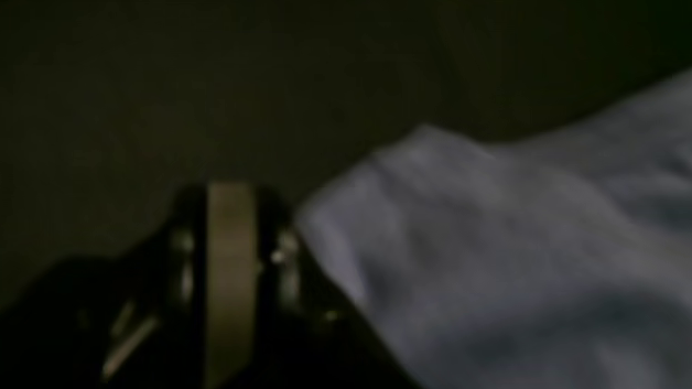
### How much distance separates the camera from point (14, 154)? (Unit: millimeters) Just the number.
163

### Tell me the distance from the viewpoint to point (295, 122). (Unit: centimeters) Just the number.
20.1

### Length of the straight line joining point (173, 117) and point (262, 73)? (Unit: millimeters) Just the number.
35

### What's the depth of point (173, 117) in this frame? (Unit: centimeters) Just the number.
18.7

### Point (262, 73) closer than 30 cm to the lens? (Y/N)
Y

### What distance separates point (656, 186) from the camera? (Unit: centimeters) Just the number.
22.7

